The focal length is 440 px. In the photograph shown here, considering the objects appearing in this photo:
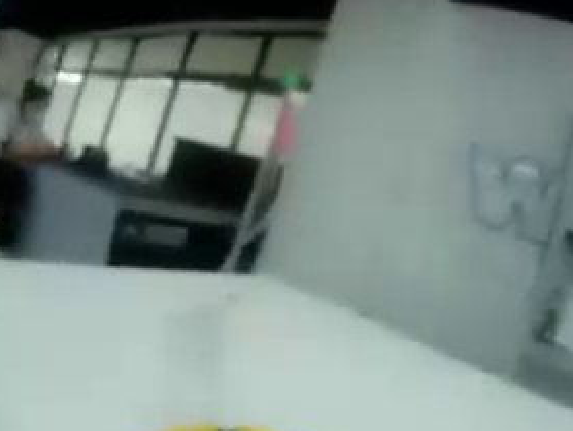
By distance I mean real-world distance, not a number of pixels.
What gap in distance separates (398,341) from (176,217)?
5.751 feet

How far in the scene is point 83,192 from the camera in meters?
2.09

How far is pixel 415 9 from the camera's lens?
3042mm

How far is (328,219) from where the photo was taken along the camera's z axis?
325.9 centimetres

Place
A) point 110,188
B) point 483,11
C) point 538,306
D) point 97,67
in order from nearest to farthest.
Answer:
point 110,188, point 538,306, point 483,11, point 97,67

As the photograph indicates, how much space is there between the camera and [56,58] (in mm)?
4956

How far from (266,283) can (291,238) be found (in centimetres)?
230.2

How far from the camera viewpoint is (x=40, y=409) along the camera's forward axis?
0.879 ft

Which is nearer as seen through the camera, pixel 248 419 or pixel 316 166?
pixel 248 419

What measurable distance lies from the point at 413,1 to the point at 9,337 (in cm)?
350.1

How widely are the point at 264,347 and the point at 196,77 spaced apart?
4.07 meters

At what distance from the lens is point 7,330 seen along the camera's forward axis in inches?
13.97

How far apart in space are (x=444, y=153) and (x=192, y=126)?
2435 millimetres

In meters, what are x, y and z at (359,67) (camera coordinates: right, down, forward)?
(0.593, -1.140, 3.215)

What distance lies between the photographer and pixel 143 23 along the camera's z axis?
4540mm

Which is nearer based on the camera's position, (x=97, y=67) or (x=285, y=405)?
(x=285, y=405)

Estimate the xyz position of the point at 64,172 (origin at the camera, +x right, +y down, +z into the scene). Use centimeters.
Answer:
(-121.5, -24.7, 217.6)

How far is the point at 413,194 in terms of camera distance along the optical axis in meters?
3.04

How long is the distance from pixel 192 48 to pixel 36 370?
14.605ft

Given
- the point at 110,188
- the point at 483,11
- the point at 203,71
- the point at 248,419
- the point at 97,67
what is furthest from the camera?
the point at 97,67

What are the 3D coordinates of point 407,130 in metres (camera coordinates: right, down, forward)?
(0.895, -0.611, 3.072)

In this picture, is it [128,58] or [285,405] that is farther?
[128,58]

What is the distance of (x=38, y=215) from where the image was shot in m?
2.23
